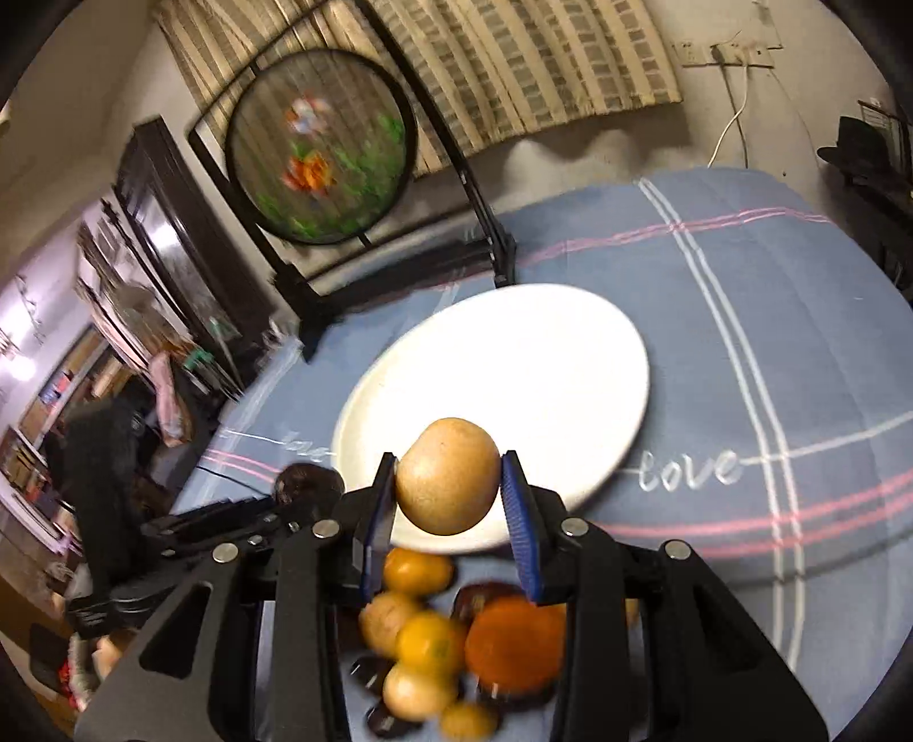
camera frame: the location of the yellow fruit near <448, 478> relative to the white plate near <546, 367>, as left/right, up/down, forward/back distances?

Left 78 millimeters / down 35 millimeters / back 182 millimeters.

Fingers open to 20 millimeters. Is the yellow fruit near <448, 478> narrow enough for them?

No.

